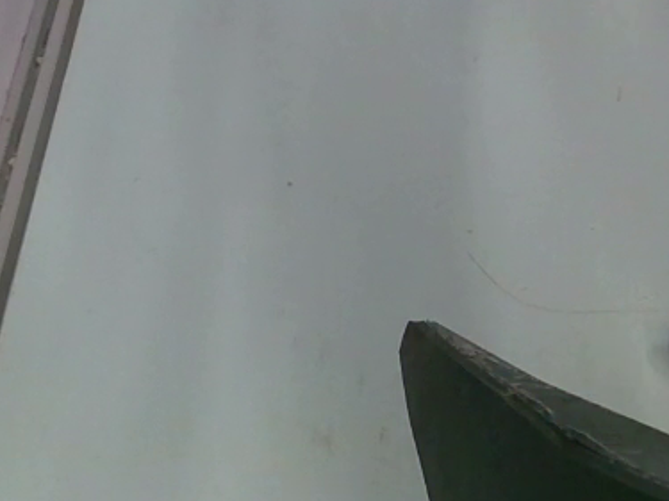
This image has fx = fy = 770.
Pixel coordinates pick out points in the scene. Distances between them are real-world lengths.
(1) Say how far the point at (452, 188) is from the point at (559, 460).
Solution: 0.297 m
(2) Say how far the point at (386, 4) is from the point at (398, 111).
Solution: 0.072 m
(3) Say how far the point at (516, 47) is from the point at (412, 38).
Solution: 0.052 m
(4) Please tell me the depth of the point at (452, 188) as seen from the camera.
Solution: 0.383 m
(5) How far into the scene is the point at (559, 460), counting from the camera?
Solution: 0.092 m
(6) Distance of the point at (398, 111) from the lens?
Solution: 0.404 m
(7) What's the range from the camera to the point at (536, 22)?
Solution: 0.418 m
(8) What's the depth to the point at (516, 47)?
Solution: 0.413 m
